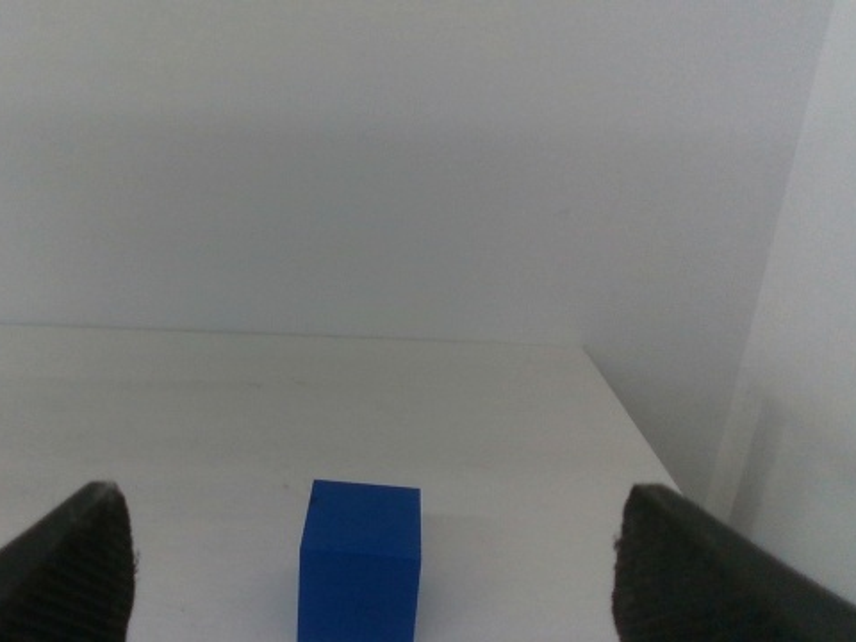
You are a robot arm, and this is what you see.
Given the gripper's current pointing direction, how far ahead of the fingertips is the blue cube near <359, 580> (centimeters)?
17.2 cm in the pointing direction.
